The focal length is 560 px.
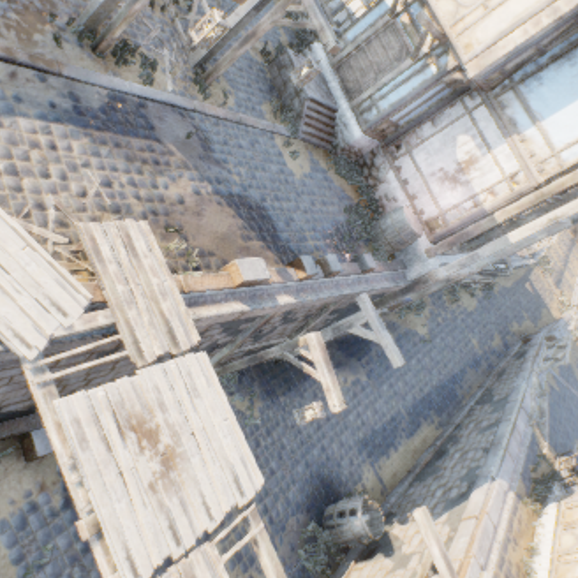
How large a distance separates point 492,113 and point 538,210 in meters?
3.54

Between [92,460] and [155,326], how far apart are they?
204 cm

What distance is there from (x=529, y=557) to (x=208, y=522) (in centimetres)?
998

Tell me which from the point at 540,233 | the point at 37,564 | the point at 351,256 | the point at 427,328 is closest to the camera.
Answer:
the point at 37,564

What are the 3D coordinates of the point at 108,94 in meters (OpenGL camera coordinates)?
(-3.07, 3.31, -9.21)

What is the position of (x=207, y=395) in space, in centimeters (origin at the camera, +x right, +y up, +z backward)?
(-112, -141, -765)

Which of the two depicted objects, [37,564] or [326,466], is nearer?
[37,564]

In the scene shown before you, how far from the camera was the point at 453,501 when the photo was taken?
1398 centimetres

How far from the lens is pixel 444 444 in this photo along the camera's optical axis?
58.3 feet

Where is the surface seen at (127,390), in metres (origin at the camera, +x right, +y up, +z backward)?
(-1.93, -1.18, -6.69)

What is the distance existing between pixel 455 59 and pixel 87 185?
32.4ft

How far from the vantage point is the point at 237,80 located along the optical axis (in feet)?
43.0

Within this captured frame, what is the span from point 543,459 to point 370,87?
37.9 feet

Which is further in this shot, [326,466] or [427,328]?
[427,328]

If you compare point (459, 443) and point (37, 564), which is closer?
point (37, 564)

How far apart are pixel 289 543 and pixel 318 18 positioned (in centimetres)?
1077

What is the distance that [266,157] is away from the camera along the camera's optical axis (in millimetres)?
12524

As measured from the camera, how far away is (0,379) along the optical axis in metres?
7.22

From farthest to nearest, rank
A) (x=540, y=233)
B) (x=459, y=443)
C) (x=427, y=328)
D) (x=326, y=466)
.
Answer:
(x=427, y=328)
(x=459, y=443)
(x=540, y=233)
(x=326, y=466)

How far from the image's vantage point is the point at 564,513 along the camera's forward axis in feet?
49.1

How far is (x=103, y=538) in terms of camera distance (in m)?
5.87

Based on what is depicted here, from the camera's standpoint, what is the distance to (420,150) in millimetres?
15259

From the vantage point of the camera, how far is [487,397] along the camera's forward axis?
2000 cm
